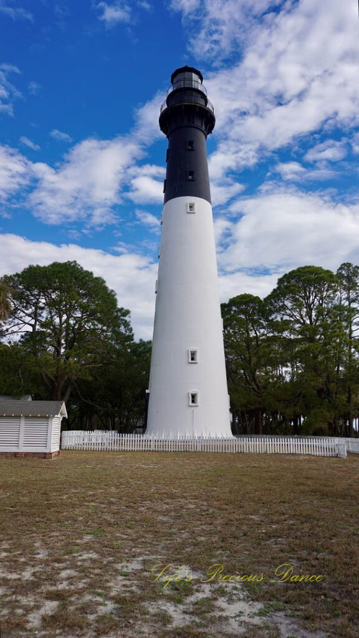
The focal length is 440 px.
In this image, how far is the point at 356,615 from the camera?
4.02 meters

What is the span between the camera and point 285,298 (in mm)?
30516

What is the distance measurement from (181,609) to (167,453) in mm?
15422

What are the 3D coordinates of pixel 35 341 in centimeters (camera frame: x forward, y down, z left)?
(2655, 138, 868)

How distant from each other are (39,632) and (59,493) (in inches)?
235

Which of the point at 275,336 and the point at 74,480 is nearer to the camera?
the point at 74,480

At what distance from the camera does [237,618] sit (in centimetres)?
402

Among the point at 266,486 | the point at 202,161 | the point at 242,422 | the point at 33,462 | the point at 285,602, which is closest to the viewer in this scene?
the point at 285,602

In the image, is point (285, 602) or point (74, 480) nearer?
point (285, 602)

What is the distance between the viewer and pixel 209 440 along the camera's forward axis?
67.5 feet

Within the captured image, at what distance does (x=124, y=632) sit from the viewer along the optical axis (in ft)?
12.2

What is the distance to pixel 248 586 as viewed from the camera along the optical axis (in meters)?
4.69

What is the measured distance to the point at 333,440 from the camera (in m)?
20.7

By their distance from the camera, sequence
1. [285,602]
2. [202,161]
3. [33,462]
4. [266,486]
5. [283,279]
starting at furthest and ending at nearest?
1. [283,279]
2. [202,161]
3. [33,462]
4. [266,486]
5. [285,602]

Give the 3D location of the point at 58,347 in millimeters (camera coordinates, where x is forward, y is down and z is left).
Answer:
(27078, 1748, 7436)

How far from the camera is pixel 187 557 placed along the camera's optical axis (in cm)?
546

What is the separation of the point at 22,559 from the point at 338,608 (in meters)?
3.57

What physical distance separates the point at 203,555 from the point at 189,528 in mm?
1308

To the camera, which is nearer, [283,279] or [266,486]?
[266,486]

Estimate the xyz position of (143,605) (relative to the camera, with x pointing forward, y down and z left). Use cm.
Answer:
(423, 276, 34)

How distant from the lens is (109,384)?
3853 centimetres

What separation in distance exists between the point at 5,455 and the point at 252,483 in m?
10.2

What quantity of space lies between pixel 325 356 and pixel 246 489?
57.8ft
